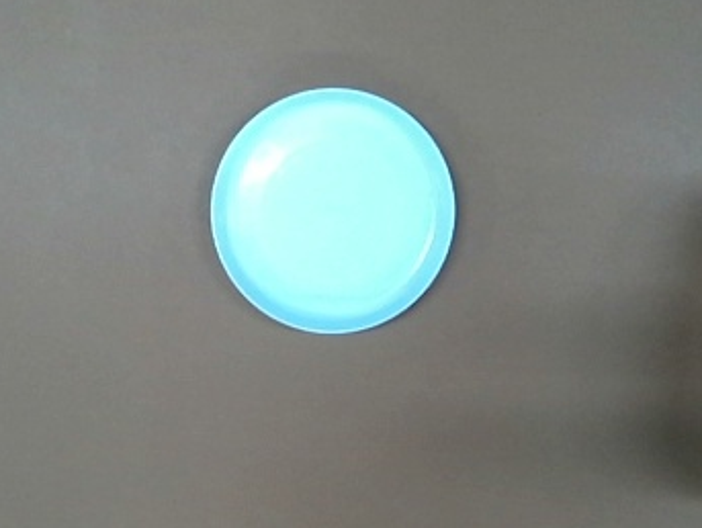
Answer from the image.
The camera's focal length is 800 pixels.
### I'd like the distance from the camera to pixel (x=62, y=70).
24.3 in

### Depth reading at pixel (x=222, y=93)?
24.4 in

### From where this photo was taken, how far away is pixel (x=105, y=201)?
24.6 in

### Depth of pixel (x=522, y=23) from the viewer?
24.2 in

### Camera-to-pixel (x=39, y=414) range?
25.0 in

### What's the distance from my viewpoint to pixel (x=312, y=25)?
24.2 in

